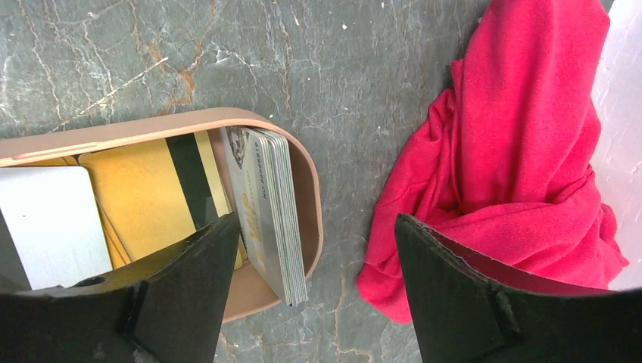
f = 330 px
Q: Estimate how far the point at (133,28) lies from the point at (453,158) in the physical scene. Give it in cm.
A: approx. 18.6 cm
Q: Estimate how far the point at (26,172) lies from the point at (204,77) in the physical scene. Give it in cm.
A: approx. 8.4 cm
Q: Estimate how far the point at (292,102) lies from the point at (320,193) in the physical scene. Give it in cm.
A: approx. 6.1 cm
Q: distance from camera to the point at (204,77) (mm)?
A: approx. 161 mm
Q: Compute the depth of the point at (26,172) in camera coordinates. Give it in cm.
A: approx. 13.1 cm
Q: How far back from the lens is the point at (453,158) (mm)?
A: approx. 206 mm
